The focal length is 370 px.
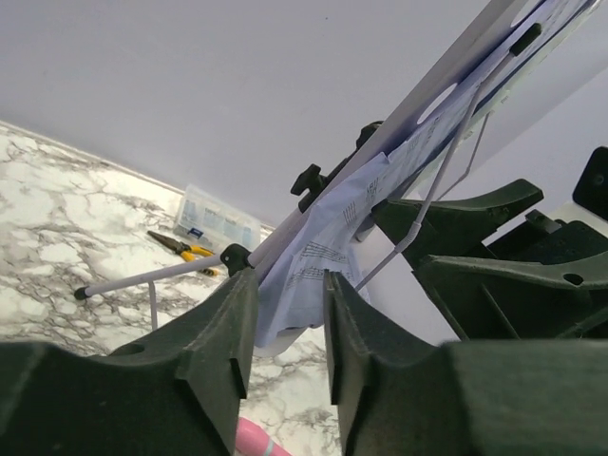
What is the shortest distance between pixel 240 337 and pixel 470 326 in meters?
0.134

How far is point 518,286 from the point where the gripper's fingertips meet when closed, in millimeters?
121

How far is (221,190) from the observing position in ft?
3.042

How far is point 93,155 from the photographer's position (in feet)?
2.532

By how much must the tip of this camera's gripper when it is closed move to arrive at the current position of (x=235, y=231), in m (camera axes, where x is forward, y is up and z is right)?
(0.733, 0.022, -0.164)

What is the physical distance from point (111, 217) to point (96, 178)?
9.8 cm

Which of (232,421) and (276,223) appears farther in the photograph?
(276,223)

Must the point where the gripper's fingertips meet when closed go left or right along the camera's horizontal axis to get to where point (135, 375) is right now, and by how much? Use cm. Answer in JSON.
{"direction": "left", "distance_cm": 1.7}

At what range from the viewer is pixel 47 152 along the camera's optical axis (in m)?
0.700

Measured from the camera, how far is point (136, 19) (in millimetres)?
613

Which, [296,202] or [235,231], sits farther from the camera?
[296,202]

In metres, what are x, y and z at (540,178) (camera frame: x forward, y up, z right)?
(0.912, 0.135, 0.576)

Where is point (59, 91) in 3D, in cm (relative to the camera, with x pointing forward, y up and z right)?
(67.4, 25.8, -45.4)

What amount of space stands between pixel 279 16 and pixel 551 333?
657 mm

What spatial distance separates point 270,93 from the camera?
30.00 inches

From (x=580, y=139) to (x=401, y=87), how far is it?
0.452m

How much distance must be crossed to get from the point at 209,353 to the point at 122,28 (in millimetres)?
713

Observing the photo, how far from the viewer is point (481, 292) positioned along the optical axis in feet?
0.615

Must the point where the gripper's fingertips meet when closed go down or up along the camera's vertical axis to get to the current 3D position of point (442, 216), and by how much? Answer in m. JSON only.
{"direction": "up", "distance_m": 0.029}

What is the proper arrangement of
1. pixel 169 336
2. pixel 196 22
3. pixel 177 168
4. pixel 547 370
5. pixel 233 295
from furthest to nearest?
pixel 177 168, pixel 196 22, pixel 233 295, pixel 169 336, pixel 547 370

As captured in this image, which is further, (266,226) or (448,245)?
(266,226)

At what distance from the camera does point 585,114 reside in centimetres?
87.1

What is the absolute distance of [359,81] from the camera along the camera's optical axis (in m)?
0.779

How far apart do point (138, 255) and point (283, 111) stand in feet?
1.363

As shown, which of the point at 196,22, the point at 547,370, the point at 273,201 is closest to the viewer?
the point at 547,370

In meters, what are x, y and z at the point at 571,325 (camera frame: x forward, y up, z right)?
(0.189, -0.048, 0.136)

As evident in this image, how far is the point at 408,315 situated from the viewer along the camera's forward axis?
109.2cm
